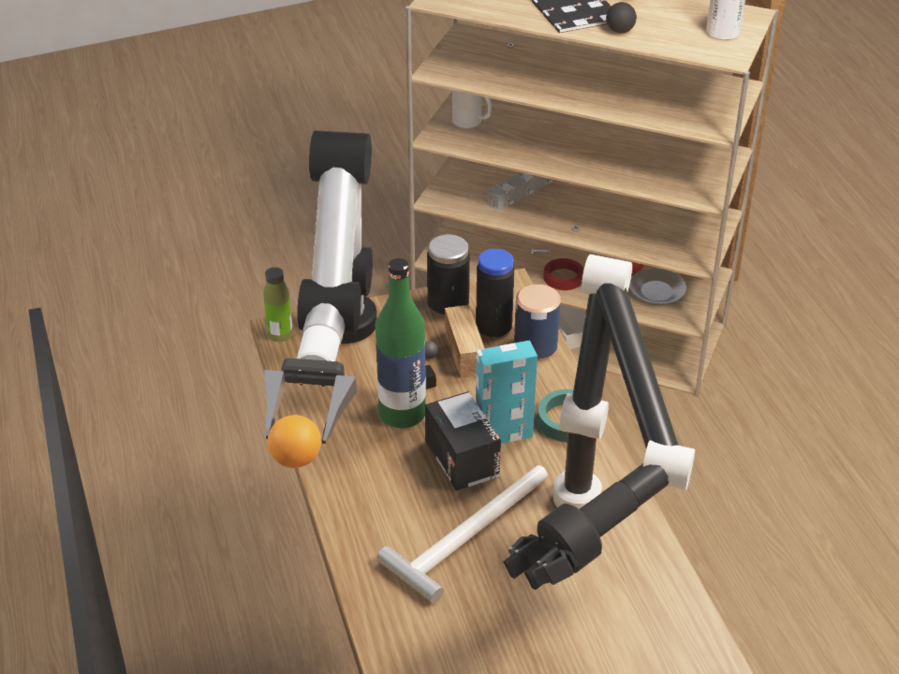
How far off is the jar at column 494, row 293 from whoever took this picture?
A) 3.7 meters B) 1.6 meters C) 2.4 meters

C

How far off is the hammer at column 456, row 538 from whoever took this picture?
A) 14.1 meters B) 7.5 meters C) 2.1 meters D) 4.0 meters

C

How far off is the can at column 537, row 318 from whoever took this picture?
A) 10.4 meters B) 2.4 meters C) 5.0 meters D) 1.1 meters

B

How far off is the point at column 581, row 484 from whoever took this picture?
A) 2.1 meters B) 1.2 meters C) 0.7 meters

A

How far off is the point at column 461, row 347 from whoever took this picture?
A) 5.0 meters B) 2.4 meters

B

How far off is the bottle at column 277, row 306 from whoever took this picture?
A) 2.4 meters B) 5.6 meters C) 3.7 meters D) 8.4 meters

A

Find the distance between the point at column 502, row 480 and the camera.
A) 2.2 meters B) 4.8 meters C) 3.3 meters

A

Is the point at column 3, row 596 nearer the camera than the point at column 408, row 669 is?
A) Yes B) No

B

